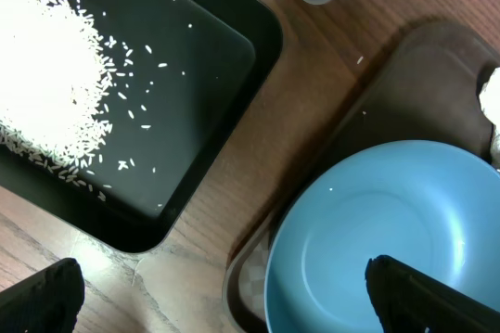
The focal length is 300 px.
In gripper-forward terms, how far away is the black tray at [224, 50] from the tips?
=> 17.3 cm
